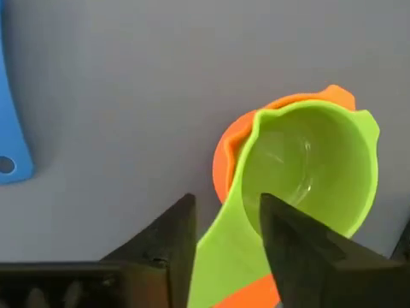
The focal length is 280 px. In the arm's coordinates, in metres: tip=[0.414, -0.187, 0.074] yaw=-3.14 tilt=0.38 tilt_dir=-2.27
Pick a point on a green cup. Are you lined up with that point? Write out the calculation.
Green cup: at (303, 174)
Spot straight below the gripper: (187, 176)
Gap right in the image ≈ 0.064 m
Gap up in the image ≈ 0.004 m
Image right, in the arm's axes = (cos(yaw), sin(yaw)) = (cos(-3.14), sin(-3.14)) = (-1.000, -0.002)
Image up, in the arm's axes = (-sin(yaw), cos(yaw)) = (0.002, -1.000)
Move = gap right · image right + gap up · image up = 0.064 · (-1.000, -0.002) + 0.004 · (0.002, -1.000) = (-0.064, -0.004) m
Target = tip + move = (0.414, -0.187) + (-0.064, -0.004) = (0.350, -0.191) m
Distance to move = √((-0.064)² + (-0.004)²) = 0.064 m
Lined up (within 0.02 m)? 0.064 ≥ 0.02, so no
